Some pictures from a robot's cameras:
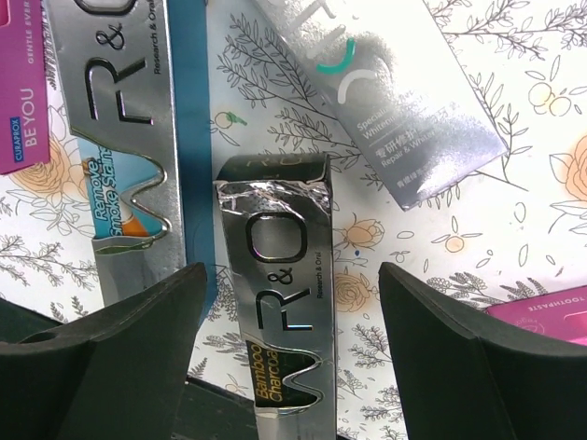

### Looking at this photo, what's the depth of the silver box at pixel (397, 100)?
5.0 inches.

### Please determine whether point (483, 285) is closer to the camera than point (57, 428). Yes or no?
no

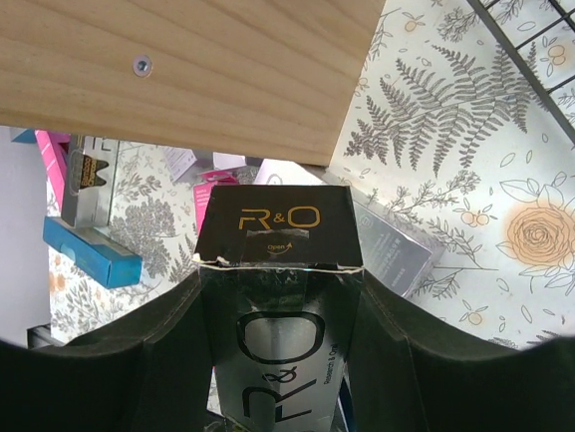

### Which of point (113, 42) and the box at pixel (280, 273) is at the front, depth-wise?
It looks like the box at pixel (280, 273) is nearer.

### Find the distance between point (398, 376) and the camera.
2.7 inches.

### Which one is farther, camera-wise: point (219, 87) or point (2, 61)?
Probably point (219, 87).

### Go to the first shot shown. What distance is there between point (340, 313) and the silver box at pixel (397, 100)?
5.2 inches or so.

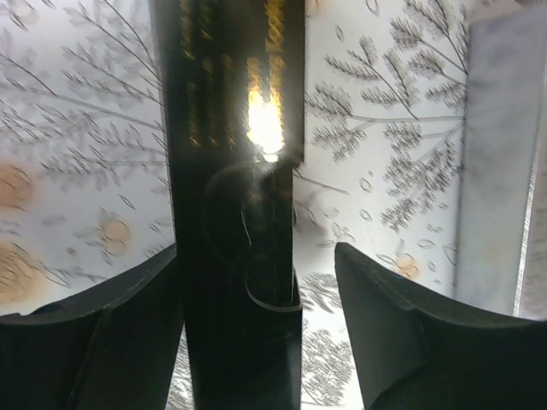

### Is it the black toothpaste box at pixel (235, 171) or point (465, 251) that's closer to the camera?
The nearer one is the black toothpaste box at pixel (235, 171).

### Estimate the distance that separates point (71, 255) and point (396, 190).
About 6.0 inches.

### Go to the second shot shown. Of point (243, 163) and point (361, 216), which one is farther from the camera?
The farther one is point (243, 163).

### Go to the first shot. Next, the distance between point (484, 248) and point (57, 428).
Roughly 7.4 inches.

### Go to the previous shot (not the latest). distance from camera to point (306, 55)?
Around 10.8 inches.

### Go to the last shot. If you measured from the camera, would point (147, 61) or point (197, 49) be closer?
It's point (197, 49).

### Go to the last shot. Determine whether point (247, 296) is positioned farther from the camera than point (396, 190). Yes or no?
no

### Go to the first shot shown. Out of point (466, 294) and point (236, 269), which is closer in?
I'd say point (236, 269).

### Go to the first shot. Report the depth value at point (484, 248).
7.3 inches.

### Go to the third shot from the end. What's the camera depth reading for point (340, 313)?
About 8.5 inches.

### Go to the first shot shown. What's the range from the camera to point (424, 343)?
That's 3.8 inches.

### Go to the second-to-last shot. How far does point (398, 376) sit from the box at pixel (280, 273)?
~1.7 inches

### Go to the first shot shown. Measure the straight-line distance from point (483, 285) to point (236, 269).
That's roughly 5.2 inches.

